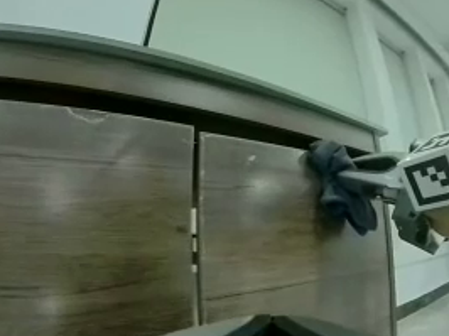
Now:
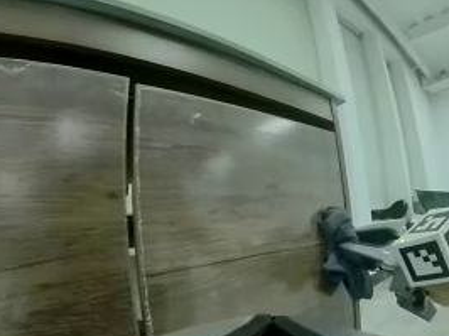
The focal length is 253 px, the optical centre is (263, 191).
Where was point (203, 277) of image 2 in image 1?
[255, 302]
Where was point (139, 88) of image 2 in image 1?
[202, 135]
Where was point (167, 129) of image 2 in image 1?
[228, 171]
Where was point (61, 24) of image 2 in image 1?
[132, 78]
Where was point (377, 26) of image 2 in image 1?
[418, 43]
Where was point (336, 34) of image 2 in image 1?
[378, 55]
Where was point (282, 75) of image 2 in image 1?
[328, 113]
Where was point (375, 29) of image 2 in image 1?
[417, 46]
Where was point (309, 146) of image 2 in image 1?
hidden
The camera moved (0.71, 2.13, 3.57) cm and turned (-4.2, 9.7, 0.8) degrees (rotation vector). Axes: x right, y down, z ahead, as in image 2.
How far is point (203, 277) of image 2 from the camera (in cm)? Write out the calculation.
In image 1: (255, 302)
Lens distortion: too large to triangulate
Depth by eye ≈ 26.3 cm
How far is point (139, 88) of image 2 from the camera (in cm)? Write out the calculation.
In image 1: (202, 135)
Lens distortion: too large to triangulate
Depth by eye ≈ 24.3 cm
